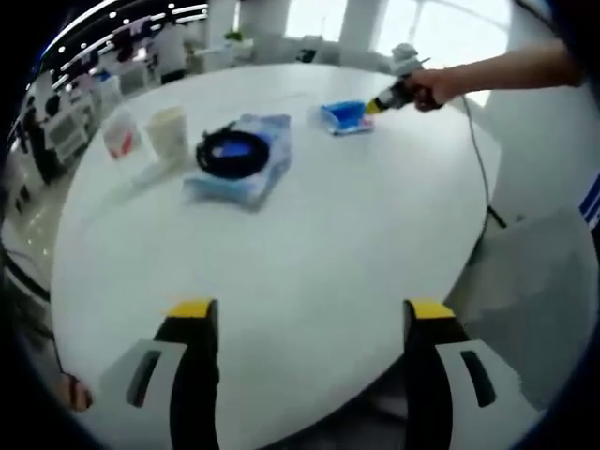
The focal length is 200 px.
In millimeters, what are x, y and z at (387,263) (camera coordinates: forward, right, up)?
(206, 88, -47)

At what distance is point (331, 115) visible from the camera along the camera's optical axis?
0.359 m

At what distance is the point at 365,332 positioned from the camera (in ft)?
0.519

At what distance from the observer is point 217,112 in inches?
15.15

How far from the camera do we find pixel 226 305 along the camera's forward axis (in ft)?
0.517

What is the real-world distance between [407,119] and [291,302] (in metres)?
0.639

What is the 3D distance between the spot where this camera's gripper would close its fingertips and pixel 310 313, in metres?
0.052

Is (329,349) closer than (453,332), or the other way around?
(453,332)

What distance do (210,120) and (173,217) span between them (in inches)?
10.56

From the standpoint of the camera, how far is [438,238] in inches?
9.40

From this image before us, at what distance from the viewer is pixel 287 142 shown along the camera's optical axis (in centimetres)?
31.4

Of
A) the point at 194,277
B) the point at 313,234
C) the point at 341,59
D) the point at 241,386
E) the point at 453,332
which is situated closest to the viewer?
the point at 453,332

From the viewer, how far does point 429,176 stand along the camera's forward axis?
333mm

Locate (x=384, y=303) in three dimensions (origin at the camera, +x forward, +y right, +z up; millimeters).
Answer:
(178, 76, -82)

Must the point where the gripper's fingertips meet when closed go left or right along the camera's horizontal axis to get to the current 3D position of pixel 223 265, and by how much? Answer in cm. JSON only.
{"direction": "left", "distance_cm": 8.1}

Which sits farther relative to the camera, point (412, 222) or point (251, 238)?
point (412, 222)

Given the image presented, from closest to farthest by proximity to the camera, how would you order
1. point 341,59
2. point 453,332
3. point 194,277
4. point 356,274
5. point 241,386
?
point 453,332, point 241,386, point 194,277, point 356,274, point 341,59

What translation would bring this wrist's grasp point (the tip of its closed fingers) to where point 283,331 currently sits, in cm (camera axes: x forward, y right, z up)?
(2.7, -1.9, -4.4)

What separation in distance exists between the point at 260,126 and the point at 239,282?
27.5 cm

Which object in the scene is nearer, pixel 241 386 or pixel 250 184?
pixel 241 386

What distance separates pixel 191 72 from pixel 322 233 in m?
3.619

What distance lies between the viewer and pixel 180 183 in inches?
9.31

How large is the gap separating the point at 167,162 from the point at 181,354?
291 millimetres

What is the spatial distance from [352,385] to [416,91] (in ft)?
1.524

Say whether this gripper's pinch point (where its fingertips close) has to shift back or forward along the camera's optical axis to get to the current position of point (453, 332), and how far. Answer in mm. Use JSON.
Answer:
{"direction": "back", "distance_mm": 56}

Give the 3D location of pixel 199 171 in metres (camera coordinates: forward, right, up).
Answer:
(0.254, -0.160, 0.073)

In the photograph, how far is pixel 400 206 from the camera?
0.871ft
